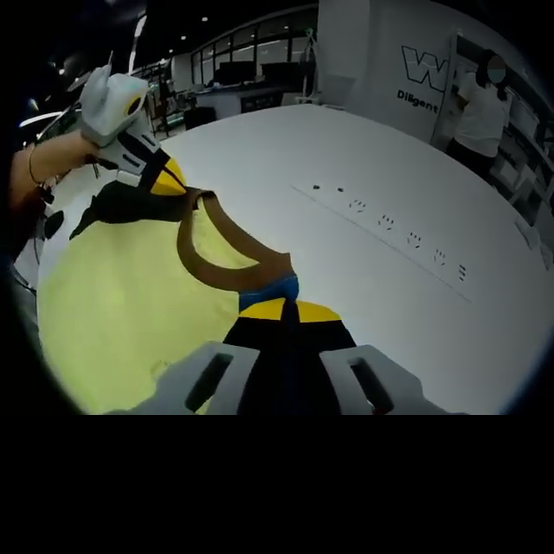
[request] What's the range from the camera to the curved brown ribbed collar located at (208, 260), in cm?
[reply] I'd say 15.1cm.
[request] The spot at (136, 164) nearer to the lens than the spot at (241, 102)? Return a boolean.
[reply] True
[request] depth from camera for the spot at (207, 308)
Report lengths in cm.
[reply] The camera is 12.0cm from the spot at (207, 308).
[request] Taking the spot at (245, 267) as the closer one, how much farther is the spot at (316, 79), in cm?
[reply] 156.4cm, approximately.
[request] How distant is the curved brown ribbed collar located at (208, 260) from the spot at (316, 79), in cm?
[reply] My estimate is 232.6cm.
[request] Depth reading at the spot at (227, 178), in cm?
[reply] About 25.6cm.
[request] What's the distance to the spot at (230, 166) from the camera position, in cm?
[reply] Approximately 28.2cm.
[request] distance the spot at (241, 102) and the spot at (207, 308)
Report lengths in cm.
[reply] roughly 199.2cm
